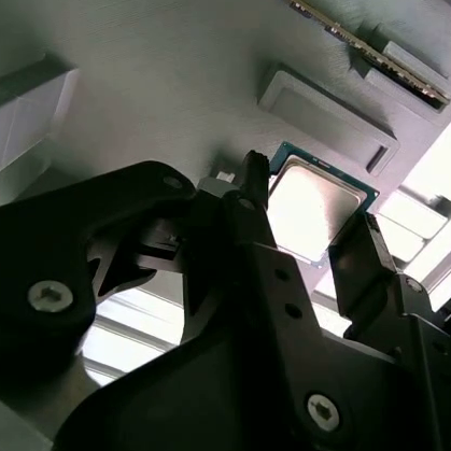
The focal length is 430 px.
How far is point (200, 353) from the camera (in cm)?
7.2
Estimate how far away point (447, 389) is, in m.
0.081
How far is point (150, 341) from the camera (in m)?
0.260
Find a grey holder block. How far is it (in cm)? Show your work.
Location: (292, 97)
Edge pixels: (268, 84), (391, 158)
Size in the image = sqrt((391 - 268)^2 + (158 - 84)^2) = 144 px
Physical size: about 5.8 cm
Depth = focal length * physical size / size in the image = 430 * 5.8 / 144 = 17.3 cm
